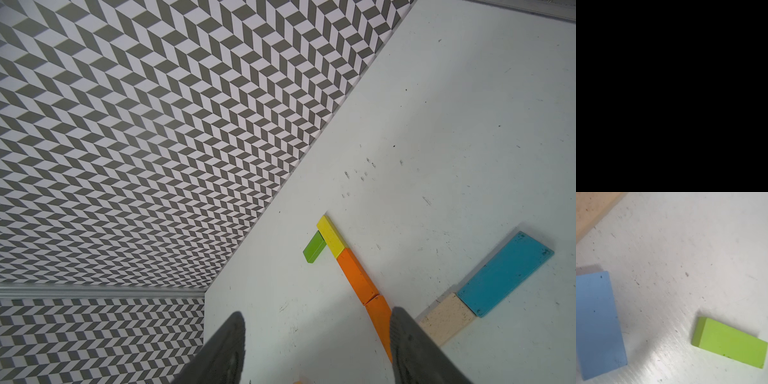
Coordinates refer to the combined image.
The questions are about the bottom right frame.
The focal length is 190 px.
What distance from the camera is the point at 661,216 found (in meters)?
0.151

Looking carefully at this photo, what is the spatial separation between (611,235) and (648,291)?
4.6 centimetres

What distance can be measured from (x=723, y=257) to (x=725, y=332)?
63 millimetres

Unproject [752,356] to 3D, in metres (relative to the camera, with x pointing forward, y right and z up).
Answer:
(0.173, 0.071, -0.056)

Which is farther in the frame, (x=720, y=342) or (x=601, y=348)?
(x=720, y=342)

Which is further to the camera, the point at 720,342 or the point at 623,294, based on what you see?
the point at 720,342

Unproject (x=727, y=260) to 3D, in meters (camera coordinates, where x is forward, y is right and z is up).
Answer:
(0.179, 0.051, 0.023)

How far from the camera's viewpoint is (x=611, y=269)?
132 mm

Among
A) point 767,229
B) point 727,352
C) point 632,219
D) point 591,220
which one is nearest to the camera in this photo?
point 591,220

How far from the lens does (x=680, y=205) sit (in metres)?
0.159

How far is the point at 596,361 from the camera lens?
0.118m

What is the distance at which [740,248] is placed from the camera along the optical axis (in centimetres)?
18.7

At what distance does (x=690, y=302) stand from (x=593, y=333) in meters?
0.078

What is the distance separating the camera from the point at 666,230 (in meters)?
0.153

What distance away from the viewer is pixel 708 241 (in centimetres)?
17.1

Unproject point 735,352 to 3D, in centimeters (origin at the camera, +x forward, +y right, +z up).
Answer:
(16.4, 5.3, -5.1)

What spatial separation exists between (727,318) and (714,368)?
0.140 feet

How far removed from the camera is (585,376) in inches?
4.53

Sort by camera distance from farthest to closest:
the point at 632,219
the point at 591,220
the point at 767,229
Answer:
the point at 767,229, the point at 632,219, the point at 591,220

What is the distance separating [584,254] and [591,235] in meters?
0.013

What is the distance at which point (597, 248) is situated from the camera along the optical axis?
0.420 feet

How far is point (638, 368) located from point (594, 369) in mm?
32

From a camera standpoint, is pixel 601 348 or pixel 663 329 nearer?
pixel 601 348
